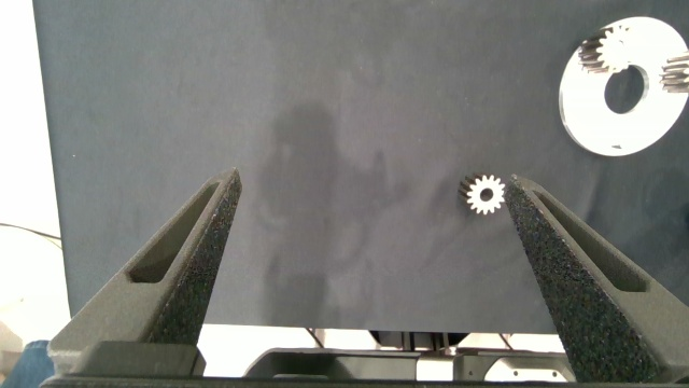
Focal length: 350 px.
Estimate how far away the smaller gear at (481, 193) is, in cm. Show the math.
True size ≈ 4.0 cm
Endpoints: (480, 212), (483, 174)
Size in the image = √((483 − 480)² + (212 − 174)²) = 38 px
Distance from the camera = focal length × true size / size in the image = 350 × 4.0 / 38 = 36.8 cm
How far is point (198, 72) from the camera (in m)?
0.34
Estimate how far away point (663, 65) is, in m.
0.37
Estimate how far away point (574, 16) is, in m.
0.35
